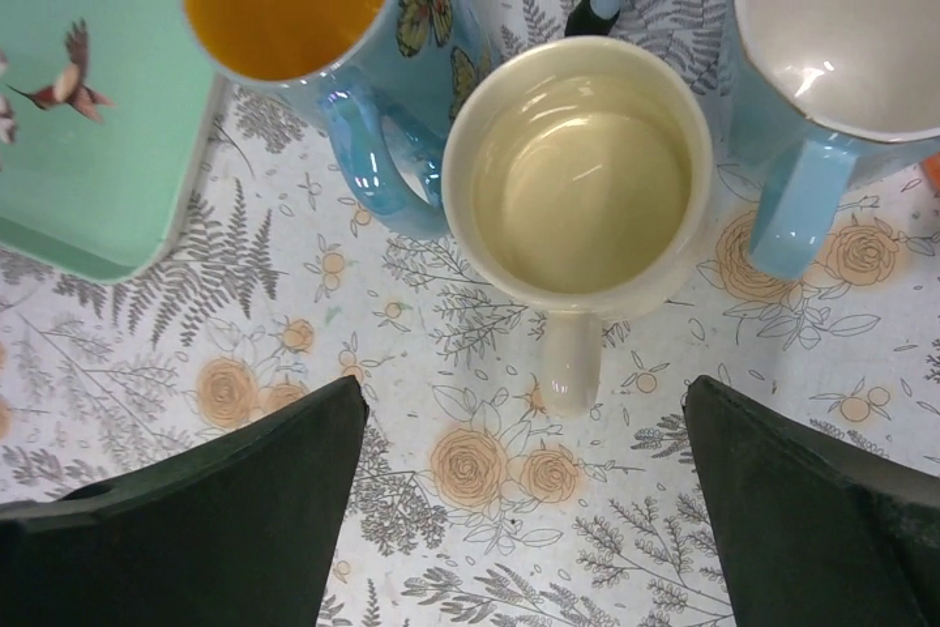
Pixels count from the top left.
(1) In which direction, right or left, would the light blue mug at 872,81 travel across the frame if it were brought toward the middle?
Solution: Left.
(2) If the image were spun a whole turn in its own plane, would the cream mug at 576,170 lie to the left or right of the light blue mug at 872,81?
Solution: Left.
